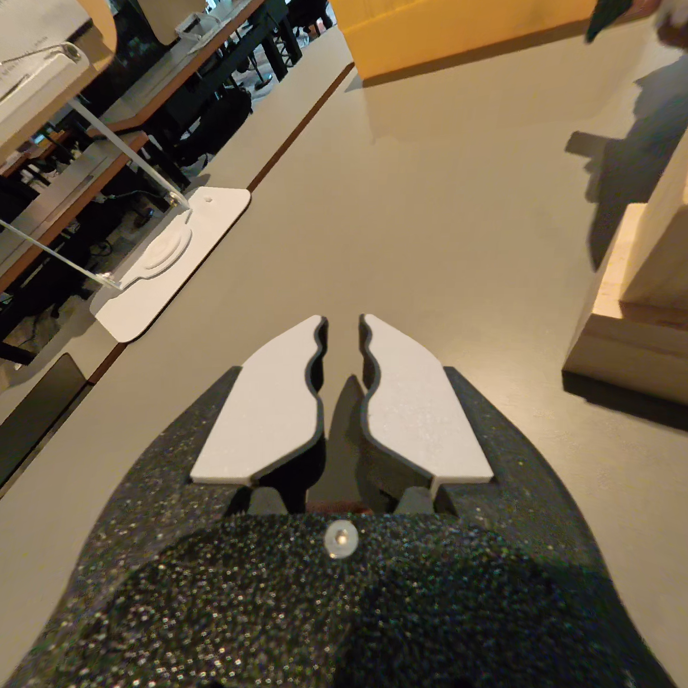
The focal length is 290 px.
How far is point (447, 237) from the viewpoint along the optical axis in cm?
20.0

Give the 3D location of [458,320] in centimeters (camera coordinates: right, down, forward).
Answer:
(6.7, -1.3, 16.8)

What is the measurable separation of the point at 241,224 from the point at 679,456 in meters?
0.372

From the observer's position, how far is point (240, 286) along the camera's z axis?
0.891 feet

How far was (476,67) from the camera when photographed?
281 mm

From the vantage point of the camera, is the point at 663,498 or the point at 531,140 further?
the point at 531,140

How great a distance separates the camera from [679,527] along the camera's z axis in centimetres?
10.0

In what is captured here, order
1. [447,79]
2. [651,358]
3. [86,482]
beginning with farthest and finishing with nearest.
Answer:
[447,79] → [86,482] → [651,358]

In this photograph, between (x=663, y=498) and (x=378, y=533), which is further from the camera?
(x=663, y=498)

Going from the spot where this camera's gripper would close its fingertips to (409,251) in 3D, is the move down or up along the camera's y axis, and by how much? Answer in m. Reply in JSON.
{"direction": "up", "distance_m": 0.057}

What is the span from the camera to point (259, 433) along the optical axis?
0.241ft

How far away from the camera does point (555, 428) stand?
12.7 centimetres

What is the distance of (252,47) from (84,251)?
1.357m

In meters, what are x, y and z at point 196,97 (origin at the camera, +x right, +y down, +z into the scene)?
(-0.691, -1.160, 1.357)

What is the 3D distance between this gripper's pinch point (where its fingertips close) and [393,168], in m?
0.194

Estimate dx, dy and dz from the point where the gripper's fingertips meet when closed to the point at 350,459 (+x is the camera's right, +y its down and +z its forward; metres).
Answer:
(0.004, 0.072, 0.012)

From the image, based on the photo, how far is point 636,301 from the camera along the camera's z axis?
92 millimetres

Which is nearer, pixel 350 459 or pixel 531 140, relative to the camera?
pixel 350 459

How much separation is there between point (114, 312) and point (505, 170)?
0.422 m

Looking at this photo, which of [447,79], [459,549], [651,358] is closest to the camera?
[459,549]

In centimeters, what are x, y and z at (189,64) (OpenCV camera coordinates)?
(-67.0, -121.4, 125.3)

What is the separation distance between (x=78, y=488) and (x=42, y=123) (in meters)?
0.345

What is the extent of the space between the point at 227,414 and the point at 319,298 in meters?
0.155

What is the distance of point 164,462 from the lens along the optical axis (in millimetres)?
66

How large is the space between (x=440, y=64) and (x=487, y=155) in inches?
7.16

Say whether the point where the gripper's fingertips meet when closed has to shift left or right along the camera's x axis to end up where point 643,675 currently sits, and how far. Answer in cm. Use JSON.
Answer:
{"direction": "right", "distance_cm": 4.2}

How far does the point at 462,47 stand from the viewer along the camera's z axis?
299 millimetres
